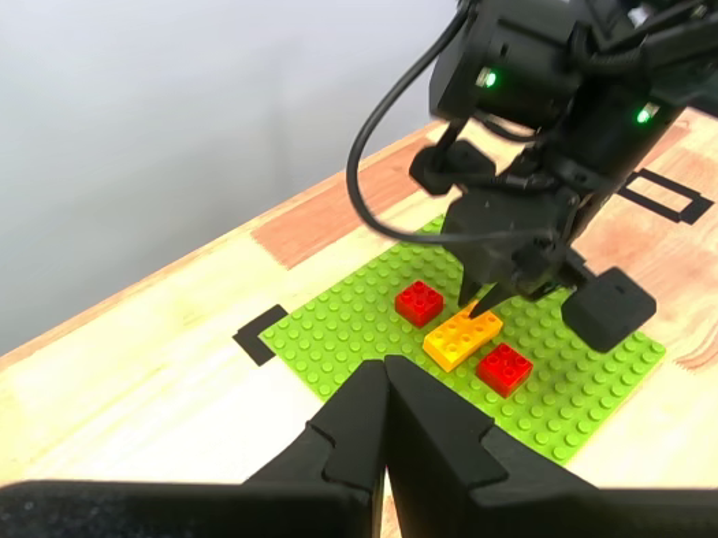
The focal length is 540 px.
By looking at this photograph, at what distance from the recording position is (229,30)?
1.033 metres

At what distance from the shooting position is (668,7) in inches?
11.47

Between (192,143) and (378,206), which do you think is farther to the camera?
(192,143)

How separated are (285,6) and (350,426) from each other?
116.5 centimetres

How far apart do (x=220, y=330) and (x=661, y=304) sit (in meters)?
0.414

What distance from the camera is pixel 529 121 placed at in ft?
1.071

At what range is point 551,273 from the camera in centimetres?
35.9

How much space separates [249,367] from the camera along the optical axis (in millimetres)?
468

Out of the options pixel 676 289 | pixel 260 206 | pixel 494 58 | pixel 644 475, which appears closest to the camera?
pixel 494 58

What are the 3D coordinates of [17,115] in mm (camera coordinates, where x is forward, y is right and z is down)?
(855, -561, -252)

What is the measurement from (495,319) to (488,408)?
8.0 cm

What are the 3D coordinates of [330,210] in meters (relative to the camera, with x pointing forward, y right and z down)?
(0.618, -0.033, -0.067)

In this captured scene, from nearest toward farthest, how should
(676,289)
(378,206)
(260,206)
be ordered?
(676,289), (378,206), (260,206)

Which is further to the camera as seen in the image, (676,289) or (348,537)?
(676,289)

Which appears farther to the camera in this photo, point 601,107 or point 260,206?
point 260,206

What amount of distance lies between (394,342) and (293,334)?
0.092 m

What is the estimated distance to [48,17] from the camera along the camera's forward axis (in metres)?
0.813

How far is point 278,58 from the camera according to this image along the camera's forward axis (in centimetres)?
114.0

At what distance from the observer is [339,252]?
1.862 ft

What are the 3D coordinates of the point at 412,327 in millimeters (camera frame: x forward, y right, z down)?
(494, 48, 54)

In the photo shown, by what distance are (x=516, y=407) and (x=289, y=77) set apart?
0.961 metres

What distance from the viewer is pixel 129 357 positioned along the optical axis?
1.562 ft

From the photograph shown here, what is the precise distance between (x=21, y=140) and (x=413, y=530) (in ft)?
3.342
